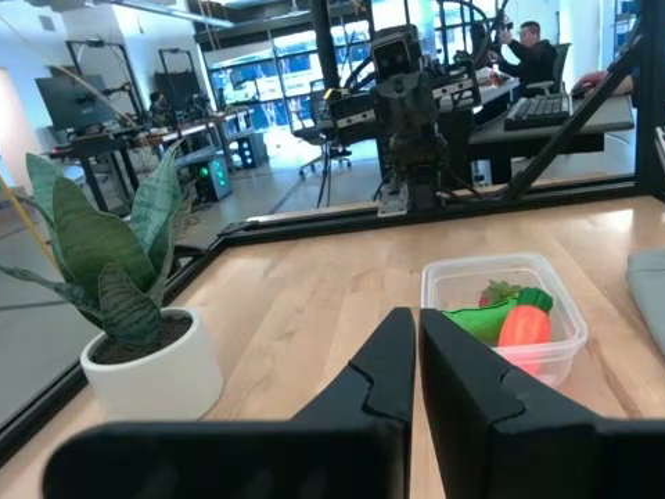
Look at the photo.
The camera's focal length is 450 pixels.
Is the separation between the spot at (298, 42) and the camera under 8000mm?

yes

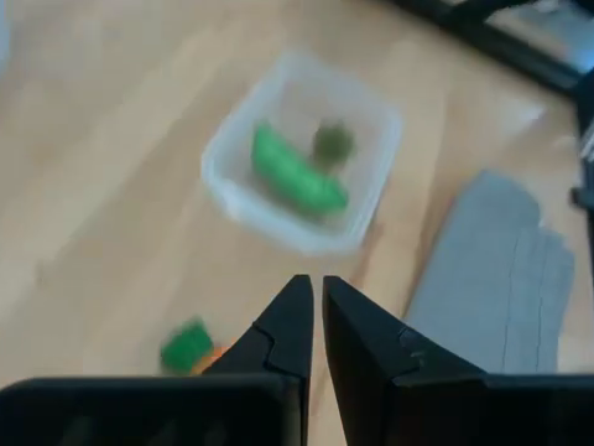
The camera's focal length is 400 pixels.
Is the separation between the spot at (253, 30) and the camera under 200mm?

no

